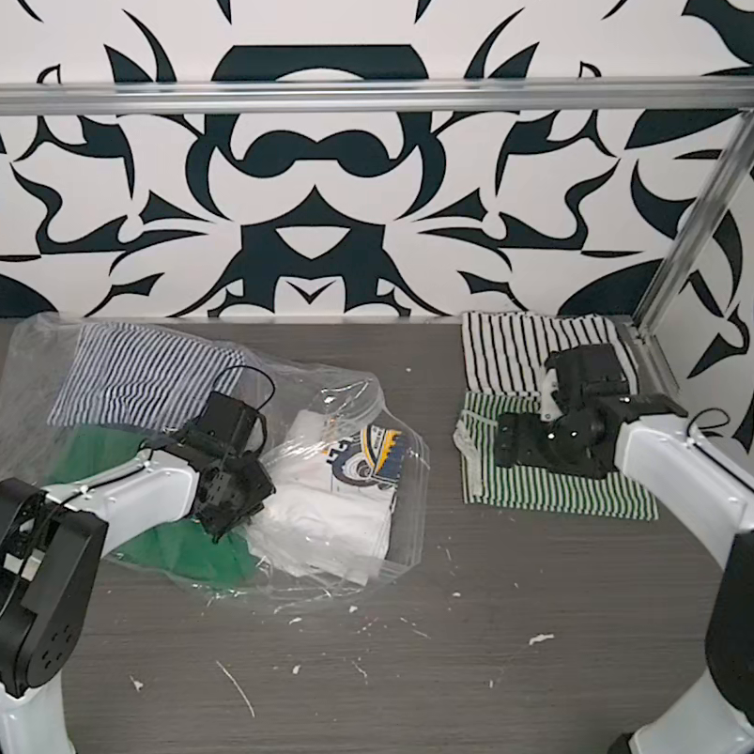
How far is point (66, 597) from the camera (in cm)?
49.0
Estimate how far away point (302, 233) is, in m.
1.13
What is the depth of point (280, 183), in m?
1.07
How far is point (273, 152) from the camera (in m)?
1.03
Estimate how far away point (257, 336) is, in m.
1.24
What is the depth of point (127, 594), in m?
0.89
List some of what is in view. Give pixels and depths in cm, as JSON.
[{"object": "clear plastic vacuum bag", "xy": [349, 508], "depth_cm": 97.7}, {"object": "white printed t-shirt", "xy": [331, 506], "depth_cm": 98.2}, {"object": "blue white striped garment", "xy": [115, 374], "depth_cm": 105.7}]
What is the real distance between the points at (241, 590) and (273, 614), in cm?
5.5
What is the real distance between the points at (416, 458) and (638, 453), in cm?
42.5
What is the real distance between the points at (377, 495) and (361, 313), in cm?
39.1
